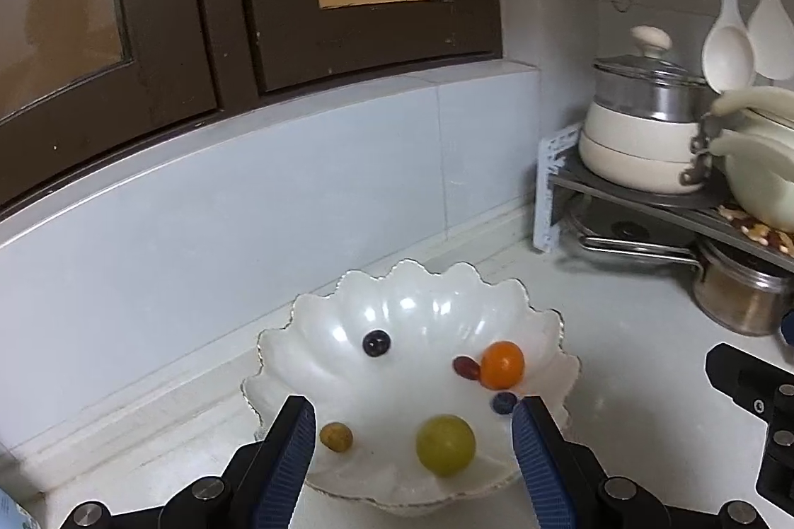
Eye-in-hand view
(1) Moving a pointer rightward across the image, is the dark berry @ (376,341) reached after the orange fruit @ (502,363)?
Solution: no
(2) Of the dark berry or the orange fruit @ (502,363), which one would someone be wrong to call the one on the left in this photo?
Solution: the orange fruit
